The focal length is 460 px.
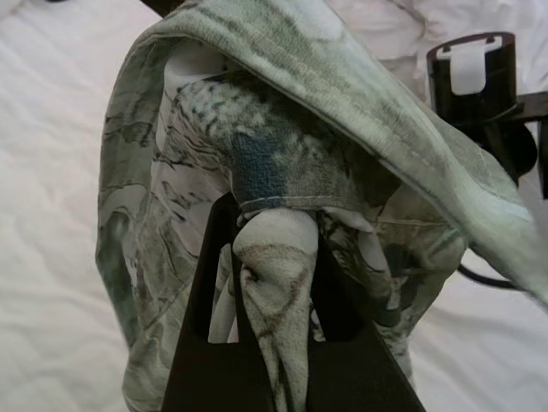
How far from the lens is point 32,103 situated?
25.47 inches

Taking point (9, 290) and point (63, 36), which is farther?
point (63, 36)

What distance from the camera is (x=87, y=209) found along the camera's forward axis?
0.559 metres

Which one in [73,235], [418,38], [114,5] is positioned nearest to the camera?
[73,235]

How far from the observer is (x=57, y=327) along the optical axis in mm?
451

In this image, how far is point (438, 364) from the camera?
555 millimetres

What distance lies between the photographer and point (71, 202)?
0.559 m

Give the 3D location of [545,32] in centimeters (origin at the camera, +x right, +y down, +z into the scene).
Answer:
(60.0, -38.5, 111.6)

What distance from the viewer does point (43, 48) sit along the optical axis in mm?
731

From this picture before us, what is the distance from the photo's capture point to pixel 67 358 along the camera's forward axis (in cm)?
43.3

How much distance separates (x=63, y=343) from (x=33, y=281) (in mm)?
85

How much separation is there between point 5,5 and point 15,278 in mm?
534

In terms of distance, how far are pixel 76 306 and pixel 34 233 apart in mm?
114

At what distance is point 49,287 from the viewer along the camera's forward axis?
477 mm

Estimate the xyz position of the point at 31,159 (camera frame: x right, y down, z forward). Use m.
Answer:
(-0.327, -0.063, 0.584)

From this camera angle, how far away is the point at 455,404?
20.72 inches

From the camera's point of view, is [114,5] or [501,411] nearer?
[501,411]

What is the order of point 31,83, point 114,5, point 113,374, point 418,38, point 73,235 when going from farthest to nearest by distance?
point 418,38 > point 114,5 > point 31,83 > point 73,235 > point 113,374

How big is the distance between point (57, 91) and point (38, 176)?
17.7 centimetres

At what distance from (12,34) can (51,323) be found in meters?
0.541

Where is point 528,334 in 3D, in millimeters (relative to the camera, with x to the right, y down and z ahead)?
(323, 166, 621)

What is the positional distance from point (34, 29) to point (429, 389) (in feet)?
2.668
